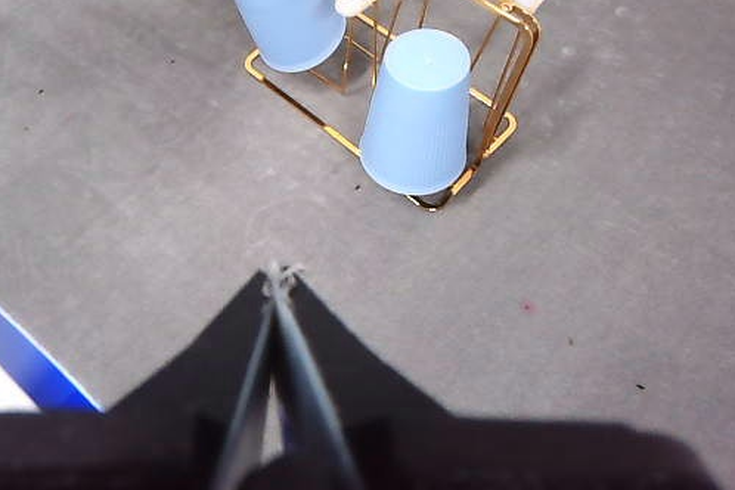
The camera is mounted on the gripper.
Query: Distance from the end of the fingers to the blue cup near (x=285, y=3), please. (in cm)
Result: 35.3cm
